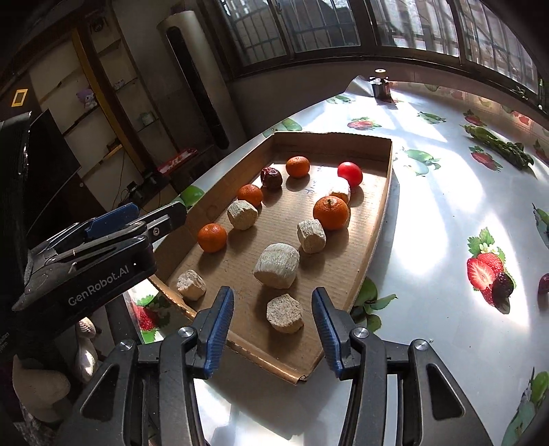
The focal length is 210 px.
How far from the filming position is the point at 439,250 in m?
0.155

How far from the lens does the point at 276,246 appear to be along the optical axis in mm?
176

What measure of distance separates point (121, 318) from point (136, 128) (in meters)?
1.881

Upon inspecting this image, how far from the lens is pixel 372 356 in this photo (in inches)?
2.38

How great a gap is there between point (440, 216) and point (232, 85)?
2097 millimetres

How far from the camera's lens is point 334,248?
193mm

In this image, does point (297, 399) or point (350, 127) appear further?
point (350, 127)

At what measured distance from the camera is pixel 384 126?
34.2 centimetres

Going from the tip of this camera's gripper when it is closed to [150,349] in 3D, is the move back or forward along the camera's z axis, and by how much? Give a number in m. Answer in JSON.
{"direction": "back", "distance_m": 0.064}

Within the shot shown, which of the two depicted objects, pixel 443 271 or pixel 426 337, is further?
pixel 443 271

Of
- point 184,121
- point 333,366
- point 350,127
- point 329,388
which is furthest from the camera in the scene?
point 184,121

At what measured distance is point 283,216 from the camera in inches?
9.43

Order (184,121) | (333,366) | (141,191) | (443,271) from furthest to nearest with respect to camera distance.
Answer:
(184,121)
(141,191)
(443,271)
(333,366)

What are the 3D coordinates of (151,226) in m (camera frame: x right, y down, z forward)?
(-0.071, -0.006, 0.111)

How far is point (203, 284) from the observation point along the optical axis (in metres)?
0.204

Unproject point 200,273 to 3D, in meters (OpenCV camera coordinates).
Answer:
(-0.079, 0.041, 0.223)

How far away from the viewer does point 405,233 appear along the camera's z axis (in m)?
0.181

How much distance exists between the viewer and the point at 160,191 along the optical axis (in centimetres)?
146.2

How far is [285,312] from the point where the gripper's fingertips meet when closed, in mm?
30

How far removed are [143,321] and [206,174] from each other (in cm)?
24.7

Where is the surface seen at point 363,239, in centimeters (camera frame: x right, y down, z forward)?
(8.9, 0.3, 19.0)

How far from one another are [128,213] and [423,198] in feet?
1.045

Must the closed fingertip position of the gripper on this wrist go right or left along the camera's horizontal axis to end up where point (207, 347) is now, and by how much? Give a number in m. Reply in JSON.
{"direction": "left", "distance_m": 0.026}

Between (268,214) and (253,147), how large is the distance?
0.178m

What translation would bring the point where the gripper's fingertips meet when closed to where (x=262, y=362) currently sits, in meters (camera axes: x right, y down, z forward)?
(-0.007, 0.038, -0.019)

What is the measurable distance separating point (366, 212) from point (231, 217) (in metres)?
0.149

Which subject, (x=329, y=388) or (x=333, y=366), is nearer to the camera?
(x=333, y=366)
